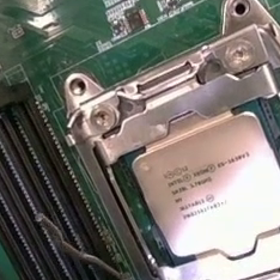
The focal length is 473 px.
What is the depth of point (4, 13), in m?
0.159
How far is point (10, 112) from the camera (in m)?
0.166
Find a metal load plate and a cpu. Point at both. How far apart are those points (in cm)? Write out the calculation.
Metal load plate: at (262, 75), depth ≈ 13.8 cm
Cpu: at (219, 189), depth ≈ 15.1 cm
Offset in the image plane ≈ 3.5 cm
Depth offset = 15.1 - 13.8 = 1.3 cm
Distance = sqrt(offset in the image plane^2 + depth offset^2) = sqrt(3.5^2 + 1.3^2) = 3.7 cm
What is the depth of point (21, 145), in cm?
16.6
